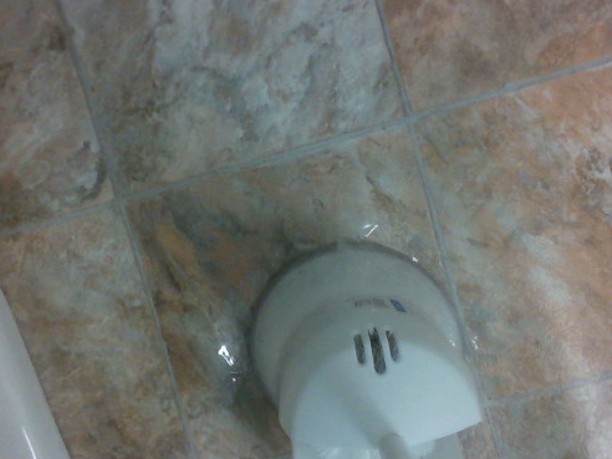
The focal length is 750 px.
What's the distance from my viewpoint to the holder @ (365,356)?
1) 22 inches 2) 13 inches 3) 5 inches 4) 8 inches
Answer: 2)
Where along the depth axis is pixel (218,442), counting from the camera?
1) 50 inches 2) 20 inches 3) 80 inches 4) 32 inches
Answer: 2)
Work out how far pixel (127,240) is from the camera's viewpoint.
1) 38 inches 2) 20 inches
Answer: 2)
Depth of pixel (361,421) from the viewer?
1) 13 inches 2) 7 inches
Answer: 1)
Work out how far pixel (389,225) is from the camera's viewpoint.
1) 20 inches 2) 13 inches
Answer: 1)
